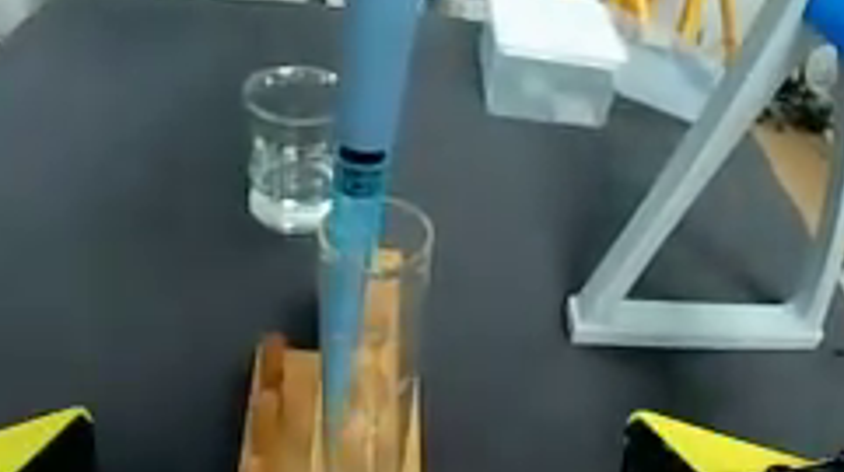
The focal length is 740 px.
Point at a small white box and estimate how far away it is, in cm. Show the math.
Location: (555, 54)
Edge pixels: (480, 47), (622, 66)
Apparent span = sqrt((622 - 480)**2 + (66 - 47)**2) = 143 px
Actual span ~ 11.3 cm
Depth = focal length * actual span / apparent span = 740 * 11.3 / 143 = 58.5 cm
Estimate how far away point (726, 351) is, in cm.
38.1
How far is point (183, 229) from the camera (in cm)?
43.9
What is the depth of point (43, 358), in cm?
34.4
